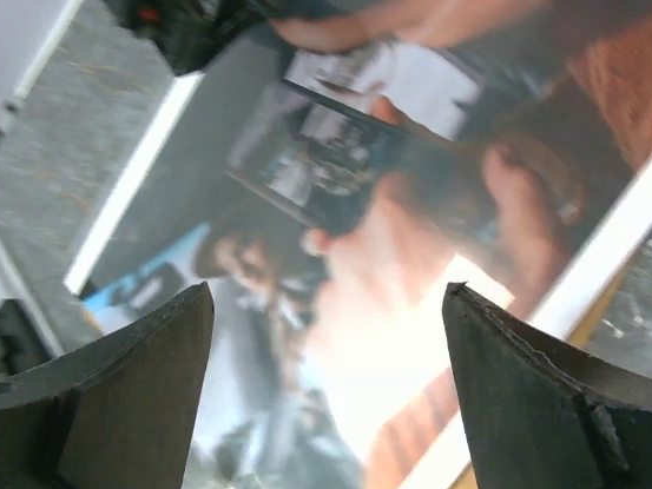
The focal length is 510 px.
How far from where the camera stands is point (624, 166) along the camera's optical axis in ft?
0.753

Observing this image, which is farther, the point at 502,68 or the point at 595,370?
the point at 502,68

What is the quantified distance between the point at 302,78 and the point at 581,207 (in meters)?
0.177

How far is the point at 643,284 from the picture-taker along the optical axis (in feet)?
0.739

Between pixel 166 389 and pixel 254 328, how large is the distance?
210 millimetres

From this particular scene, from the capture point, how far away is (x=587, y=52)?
0.783ft

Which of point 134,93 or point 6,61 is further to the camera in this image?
point 6,61

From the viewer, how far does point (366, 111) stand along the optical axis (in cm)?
29.1

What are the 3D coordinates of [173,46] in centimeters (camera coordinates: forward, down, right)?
(26.7, -10.4, -8.0)

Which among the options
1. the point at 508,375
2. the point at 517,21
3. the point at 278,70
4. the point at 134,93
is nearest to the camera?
the point at 508,375

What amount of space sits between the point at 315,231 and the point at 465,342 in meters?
0.183

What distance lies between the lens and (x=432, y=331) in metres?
0.265

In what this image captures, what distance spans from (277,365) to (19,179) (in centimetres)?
30.7

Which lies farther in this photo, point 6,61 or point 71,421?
point 6,61

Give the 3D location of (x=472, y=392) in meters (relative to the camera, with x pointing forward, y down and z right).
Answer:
(0.120, 0.035, 0.035)

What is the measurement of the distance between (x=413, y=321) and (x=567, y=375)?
19.1 centimetres

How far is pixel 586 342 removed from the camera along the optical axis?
23.3cm

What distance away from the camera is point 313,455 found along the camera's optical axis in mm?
291

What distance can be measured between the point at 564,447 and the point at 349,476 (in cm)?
23.1

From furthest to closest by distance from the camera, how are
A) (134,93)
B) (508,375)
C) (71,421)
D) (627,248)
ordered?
(134,93)
(627,248)
(508,375)
(71,421)

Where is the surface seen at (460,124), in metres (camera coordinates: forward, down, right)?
(0.265, -0.063, 0.071)

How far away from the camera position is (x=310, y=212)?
0.303 m

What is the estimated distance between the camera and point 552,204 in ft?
0.795
